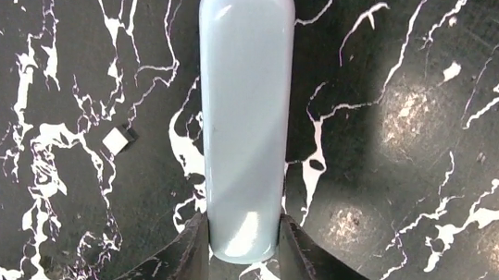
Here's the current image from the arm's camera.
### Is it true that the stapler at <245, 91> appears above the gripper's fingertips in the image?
Yes.

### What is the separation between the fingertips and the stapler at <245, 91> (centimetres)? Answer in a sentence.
The stapler at <245, 91> sits 5.9 centimetres from the gripper's fingertips.

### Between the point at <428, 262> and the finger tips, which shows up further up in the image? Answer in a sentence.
In the image, the finger tips appear further up.

